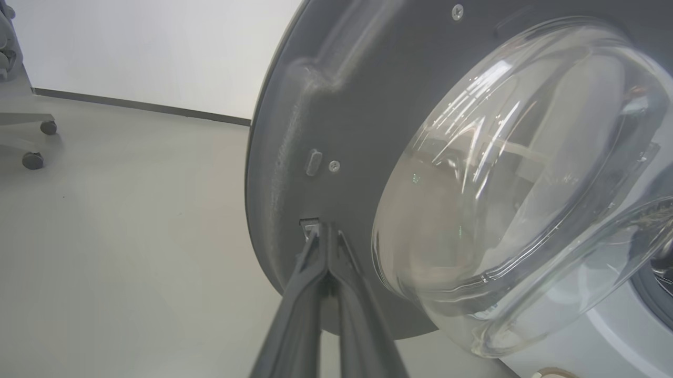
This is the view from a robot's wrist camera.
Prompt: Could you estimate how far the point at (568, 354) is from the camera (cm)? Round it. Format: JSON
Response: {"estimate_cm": 43}

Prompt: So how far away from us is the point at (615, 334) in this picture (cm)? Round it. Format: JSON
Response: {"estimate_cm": 38}

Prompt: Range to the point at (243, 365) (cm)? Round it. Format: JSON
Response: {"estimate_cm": 45}

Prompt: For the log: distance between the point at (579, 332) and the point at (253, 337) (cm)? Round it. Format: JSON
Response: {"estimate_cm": 57}

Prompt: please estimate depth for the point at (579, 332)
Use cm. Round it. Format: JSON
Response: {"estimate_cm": 42}

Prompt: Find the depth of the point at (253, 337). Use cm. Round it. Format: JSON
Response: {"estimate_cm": 49}

